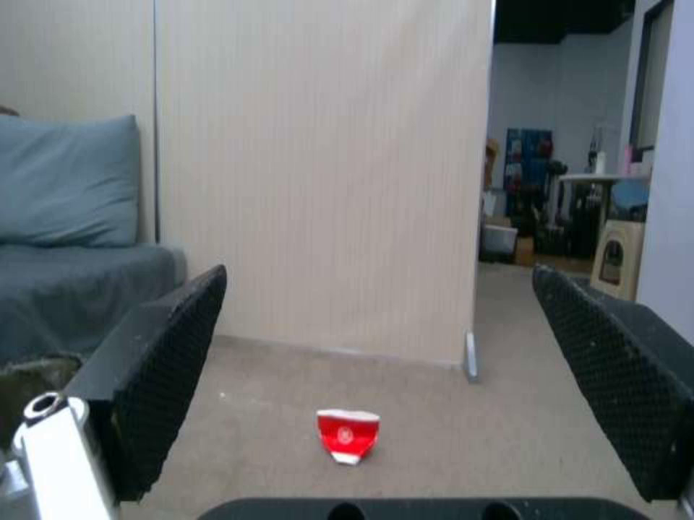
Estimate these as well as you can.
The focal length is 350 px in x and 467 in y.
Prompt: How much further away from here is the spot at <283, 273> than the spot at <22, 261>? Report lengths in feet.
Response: roughly 1.6 feet

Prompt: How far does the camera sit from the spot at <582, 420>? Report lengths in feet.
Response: roughly 3.3 feet

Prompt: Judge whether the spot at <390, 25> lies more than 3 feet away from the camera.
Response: yes

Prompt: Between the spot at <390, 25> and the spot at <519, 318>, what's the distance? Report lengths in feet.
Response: roughly 4.7 feet

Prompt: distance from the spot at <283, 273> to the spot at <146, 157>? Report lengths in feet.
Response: roughly 2.2 feet

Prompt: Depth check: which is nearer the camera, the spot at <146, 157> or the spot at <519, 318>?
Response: the spot at <146, 157>

